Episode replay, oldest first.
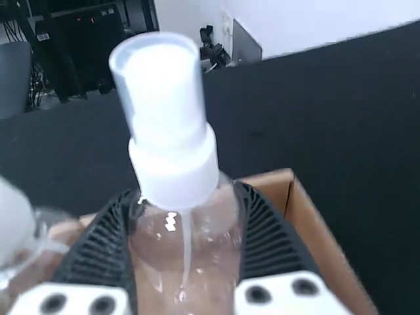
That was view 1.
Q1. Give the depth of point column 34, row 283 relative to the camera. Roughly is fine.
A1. Around 97 mm

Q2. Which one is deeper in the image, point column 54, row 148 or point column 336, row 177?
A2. Point column 54, row 148

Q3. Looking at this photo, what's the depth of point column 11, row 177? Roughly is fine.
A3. Around 241 mm

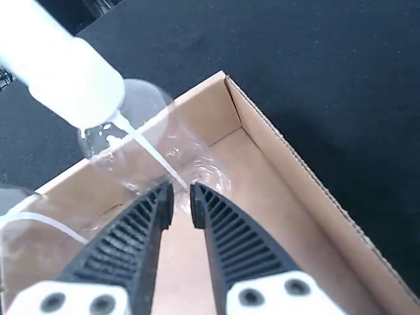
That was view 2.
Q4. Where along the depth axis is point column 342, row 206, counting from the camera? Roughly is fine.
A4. Around 156 mm

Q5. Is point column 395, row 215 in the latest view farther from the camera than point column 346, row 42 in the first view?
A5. No

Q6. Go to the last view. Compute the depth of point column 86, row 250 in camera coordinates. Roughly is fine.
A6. Around 92 mm

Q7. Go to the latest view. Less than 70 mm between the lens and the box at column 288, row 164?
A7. No

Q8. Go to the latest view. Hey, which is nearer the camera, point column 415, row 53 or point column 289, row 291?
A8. Point column 289, row 291

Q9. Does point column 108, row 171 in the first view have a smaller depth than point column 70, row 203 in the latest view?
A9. No

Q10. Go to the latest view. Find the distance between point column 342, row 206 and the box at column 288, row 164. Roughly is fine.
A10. Around 42 mm

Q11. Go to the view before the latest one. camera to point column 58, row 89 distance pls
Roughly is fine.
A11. Around 1053 mm

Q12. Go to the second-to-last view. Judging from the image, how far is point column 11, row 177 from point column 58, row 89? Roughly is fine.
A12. Around 924 mm

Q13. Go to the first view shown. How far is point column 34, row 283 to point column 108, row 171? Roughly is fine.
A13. Around 144 mm

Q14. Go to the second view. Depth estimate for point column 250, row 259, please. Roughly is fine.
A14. Around 90 mm

